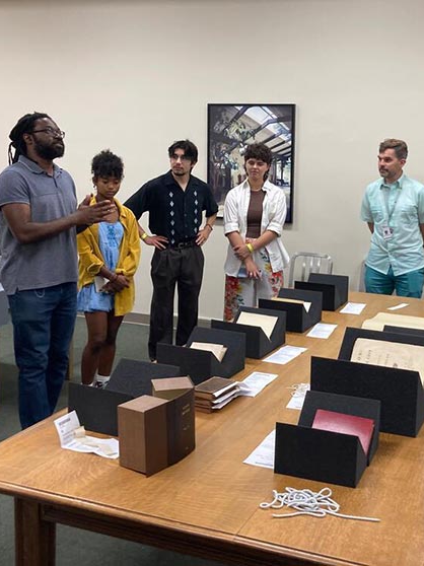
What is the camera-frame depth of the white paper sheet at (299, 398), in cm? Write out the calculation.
Edge pixels: (304, 383), (293, 409)
True size across the line of sight ≈ 9.8 cm
Size in the image = √((304 − 293)² + (409 − 383)²) = 28 px
Focal length ≈ 700 px
Distance = focal length × true size ÷ size in the image = 700 × 9.8 ÷ 28 = 245.0 cm
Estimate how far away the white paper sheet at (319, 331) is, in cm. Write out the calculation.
Edge pixels: (306, 335), (337, 325)
True size across the line of sight ≈ 15.3 cm
Size in the image = √((337 − 306)² + (335 − 325)²) = 33 px
Distance = focal length × true size ÷ size in the image = 700 × 15.3 ÷ 33 = 324.5 cm
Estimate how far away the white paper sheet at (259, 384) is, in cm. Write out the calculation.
Edge pixels: (242, 395), (270, 373)
True size across the line of sight ≈ 12.6 cm
Size in the image = √((270 − 242)² + (395 − 373)²) = 36 px
Distance = focal length × true size ÷ size in the image = 700 × 12.6 ÷ 36 = 245.0 cm
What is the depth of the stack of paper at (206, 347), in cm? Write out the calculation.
Edge pixels: (191, 342), (224, 356)
True size across the line of sight ≈ 13.1 cm
Size in the image = √((224 − 191)² + (356 − 342)²) = 36 px
Distance = focal length × true size ÷ size in the image = 700 × 13.1 ÷ 36 = 254.7 cm
